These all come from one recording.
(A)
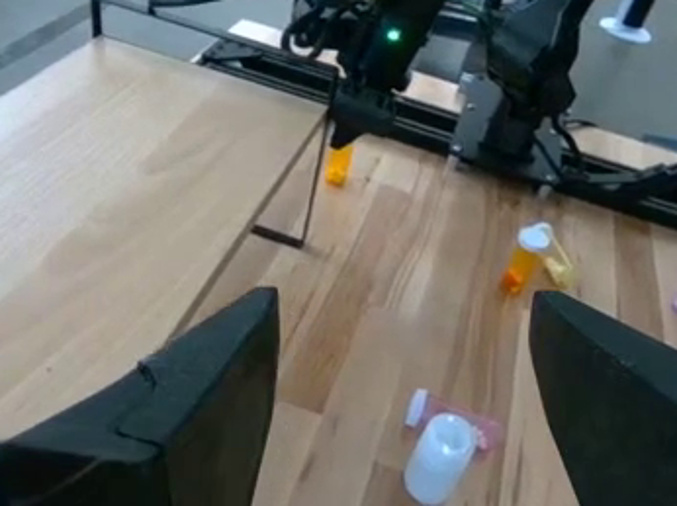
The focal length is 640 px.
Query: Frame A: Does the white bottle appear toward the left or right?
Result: right
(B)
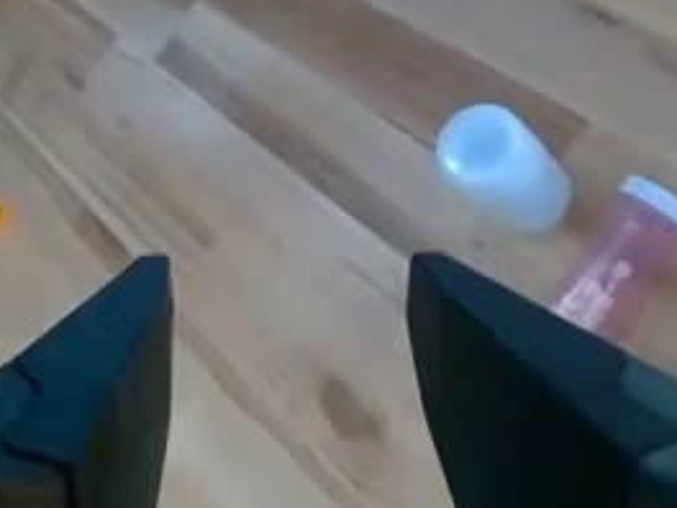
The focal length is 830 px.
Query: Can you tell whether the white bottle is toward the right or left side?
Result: right
